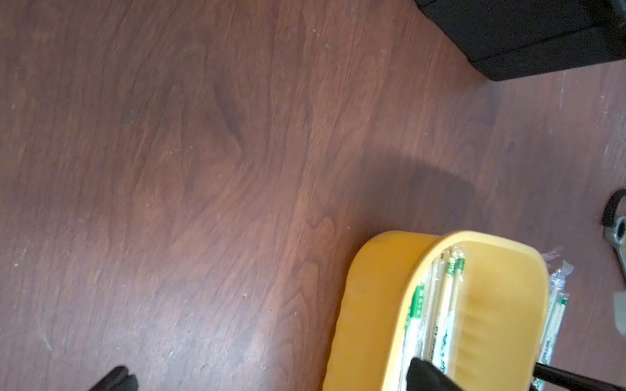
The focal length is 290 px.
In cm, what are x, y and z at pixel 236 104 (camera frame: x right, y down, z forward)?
(-4.7, -5.1, 17.0)

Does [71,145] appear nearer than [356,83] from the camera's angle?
Yes

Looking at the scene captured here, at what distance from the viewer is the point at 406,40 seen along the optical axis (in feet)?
0.768

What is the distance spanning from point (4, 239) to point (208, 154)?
0.341ft

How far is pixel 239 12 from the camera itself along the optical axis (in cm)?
16.6

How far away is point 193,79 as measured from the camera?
0.510ft

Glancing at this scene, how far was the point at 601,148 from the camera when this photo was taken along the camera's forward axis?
1.381ft

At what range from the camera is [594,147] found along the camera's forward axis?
1.353 ft

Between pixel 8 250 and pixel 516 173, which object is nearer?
pixel 8 250

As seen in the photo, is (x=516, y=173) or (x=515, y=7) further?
(x=516, y=173)

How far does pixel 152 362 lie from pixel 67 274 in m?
0.068

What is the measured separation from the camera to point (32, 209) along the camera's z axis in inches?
4.78

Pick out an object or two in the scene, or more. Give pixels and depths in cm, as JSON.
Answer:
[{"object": "tray", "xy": [368, 322], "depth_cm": 19.3}]

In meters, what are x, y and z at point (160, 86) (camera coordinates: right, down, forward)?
(-0.082, -0.055, 0.147)

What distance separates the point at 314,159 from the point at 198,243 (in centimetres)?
9.3

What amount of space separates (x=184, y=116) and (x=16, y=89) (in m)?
0.074

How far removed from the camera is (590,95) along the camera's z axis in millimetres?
391

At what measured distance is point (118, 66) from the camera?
13.6 centimetres
